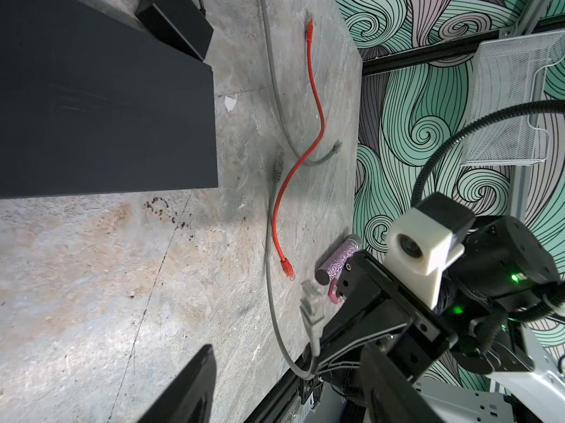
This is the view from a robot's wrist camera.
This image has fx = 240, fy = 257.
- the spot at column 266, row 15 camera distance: 0.317 m
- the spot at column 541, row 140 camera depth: 0.540 m
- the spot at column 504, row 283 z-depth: 0.193 m
